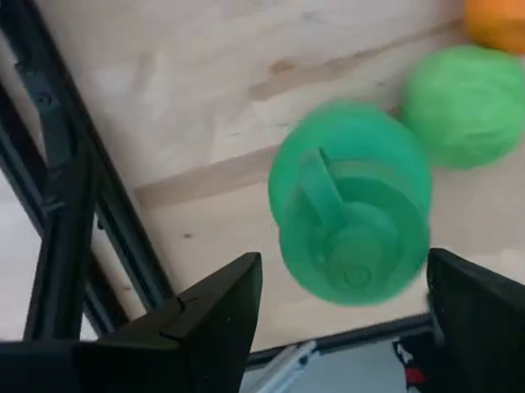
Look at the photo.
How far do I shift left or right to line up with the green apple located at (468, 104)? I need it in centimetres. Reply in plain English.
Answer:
The lateral move that lines the hand up with the green apple located at (468, 104) is 8.0 centimetres right.
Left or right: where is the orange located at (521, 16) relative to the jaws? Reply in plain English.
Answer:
In this image, the orange located at (521, 16) sits on the gripper's right.
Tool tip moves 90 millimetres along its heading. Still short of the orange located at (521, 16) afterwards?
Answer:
Yes.
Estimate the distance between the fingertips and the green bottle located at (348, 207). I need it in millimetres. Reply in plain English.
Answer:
The green bottle located at (348, 207) is located 18 millimetres from the end effector's fingertips.
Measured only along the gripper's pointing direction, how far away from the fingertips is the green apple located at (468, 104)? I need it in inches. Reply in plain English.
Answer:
The approach depth from the fingertips to the green apple located at (468, 104) is about 4.4 inches.
